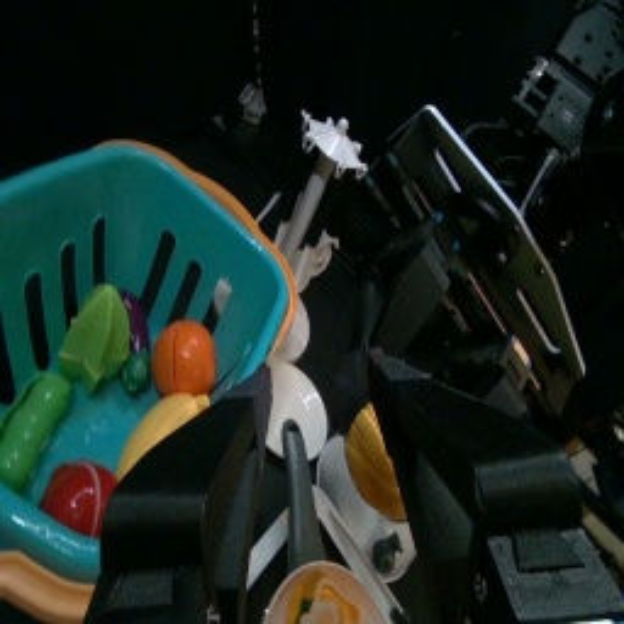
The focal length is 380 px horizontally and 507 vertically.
Between the spot at pixel (186, 525) and the spot at pixel (371, 532), the one more in the foreground is the spot at pixel (186, 525).
The distance between the lens and the spot at pixel (227, 298) is 36.3 cm.
Along the camera's viewing axis, the spot at pixel (576, 510) is 7.2 cm out.
